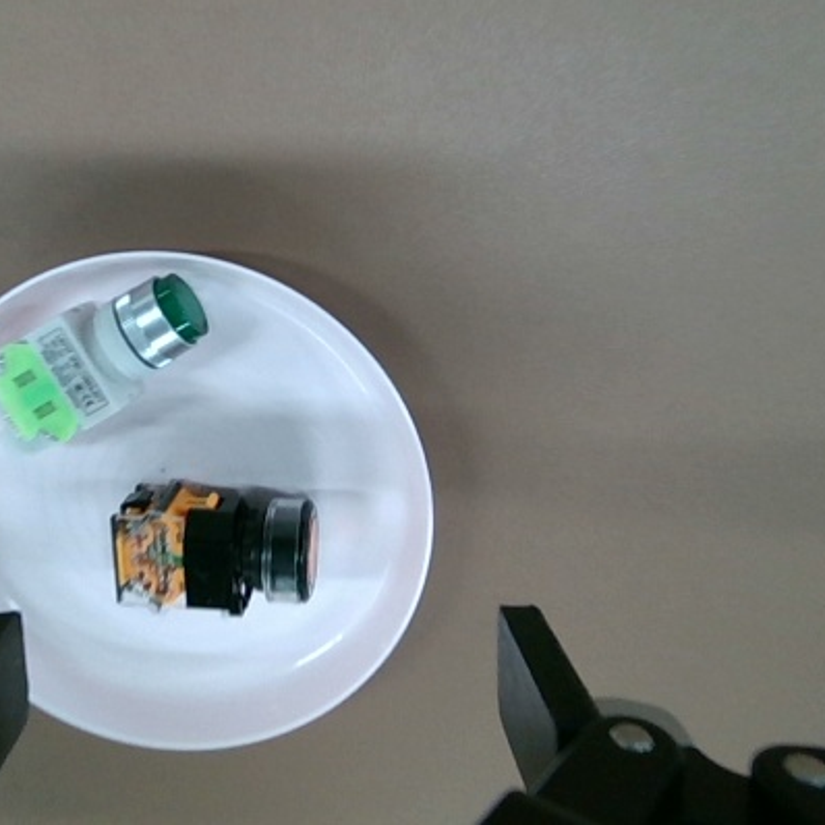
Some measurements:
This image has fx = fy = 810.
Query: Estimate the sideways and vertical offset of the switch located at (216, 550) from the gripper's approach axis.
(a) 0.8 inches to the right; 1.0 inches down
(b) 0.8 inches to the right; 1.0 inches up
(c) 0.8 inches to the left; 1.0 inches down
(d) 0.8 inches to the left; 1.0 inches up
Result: (c)
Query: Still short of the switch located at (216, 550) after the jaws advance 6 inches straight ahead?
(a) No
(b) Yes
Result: (a)
